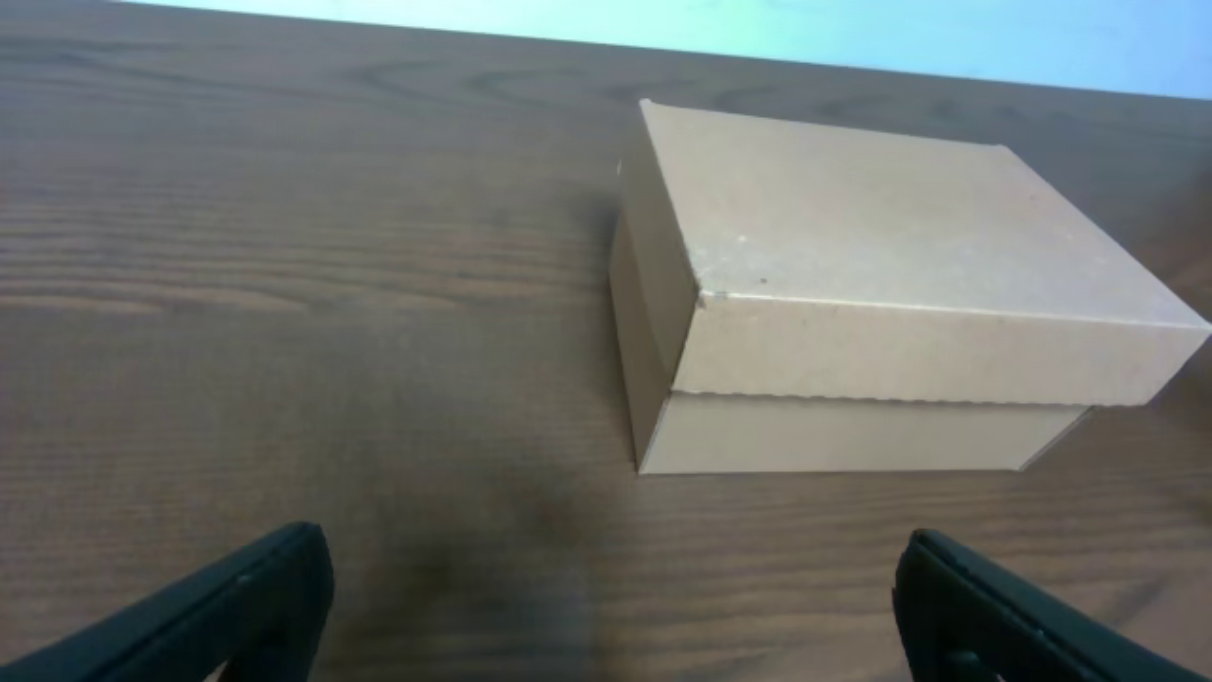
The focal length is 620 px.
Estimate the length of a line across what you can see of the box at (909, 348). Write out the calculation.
Physical size ≈ 15.5 cm
Opposite edges: (909, 137), (909, 468)
Size in the image = 468 - 137 = 331 px
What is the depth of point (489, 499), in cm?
24.2
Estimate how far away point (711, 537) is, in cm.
24.6
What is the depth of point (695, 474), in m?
0.266
